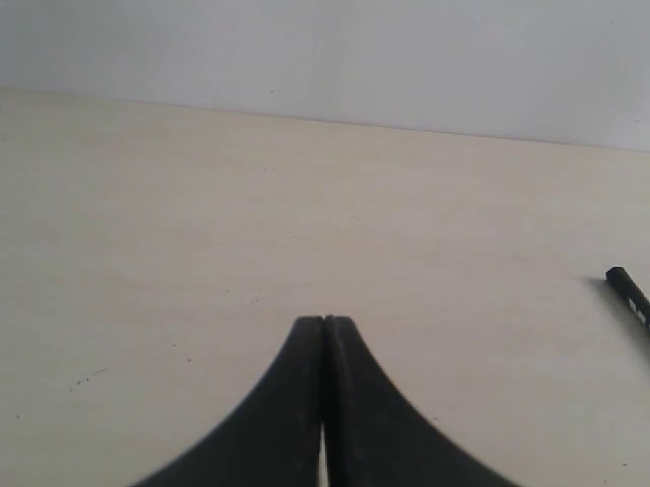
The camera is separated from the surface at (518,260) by 17.8 inches.
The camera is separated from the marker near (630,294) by 16.3 inches.
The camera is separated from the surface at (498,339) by 14.5 inches.
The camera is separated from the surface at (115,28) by 24.1 inches.
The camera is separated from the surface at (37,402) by 11.5 inches.
